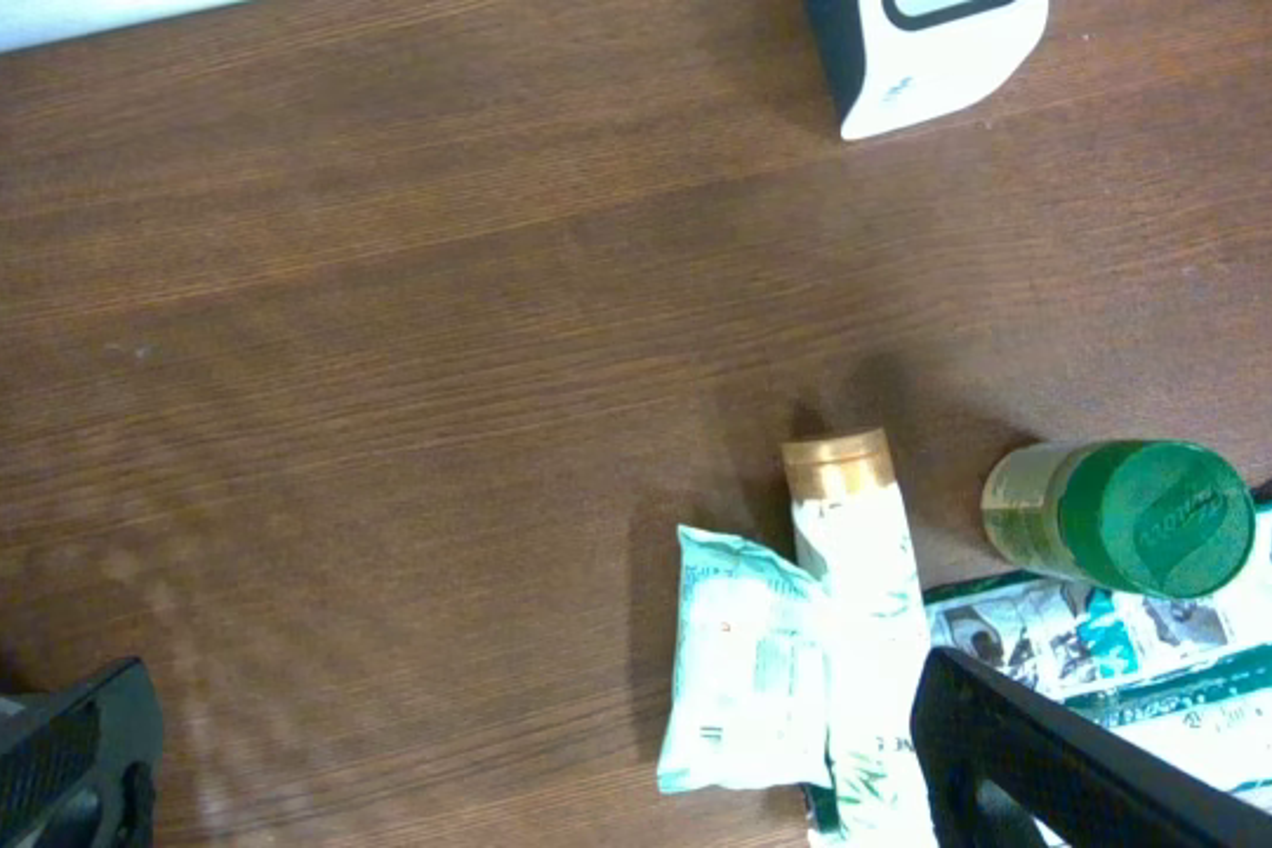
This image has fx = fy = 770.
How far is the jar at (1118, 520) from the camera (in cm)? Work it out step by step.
Physical span: about 6.2 cm
Edge pixels: (1118, 441), (1118, 590)
Apparent span = 590 - 441 = 149 px
Depth = focal length * physical span / apparent span = 770 * 6.2 / 149 = 32.0 cm
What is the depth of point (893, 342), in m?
0.402
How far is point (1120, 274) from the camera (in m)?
0.408
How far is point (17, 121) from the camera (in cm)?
39.8
